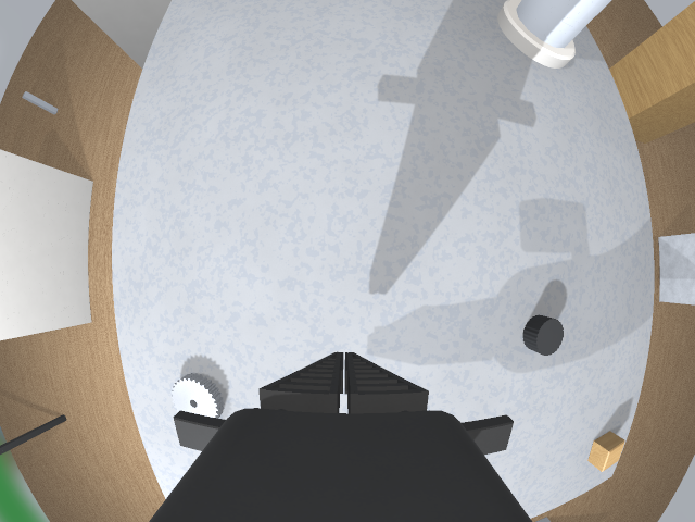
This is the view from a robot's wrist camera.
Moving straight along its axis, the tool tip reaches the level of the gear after 1.9 cm.
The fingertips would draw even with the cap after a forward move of 0.9 cm.
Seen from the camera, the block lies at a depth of 15.7 cm.
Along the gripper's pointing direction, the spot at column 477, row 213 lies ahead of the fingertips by 3.0 cm.
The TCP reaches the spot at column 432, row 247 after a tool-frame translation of 5.9 cm right, 6.6 cm up and 3.0 cm forward.
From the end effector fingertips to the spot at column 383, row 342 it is 3.9 cm.
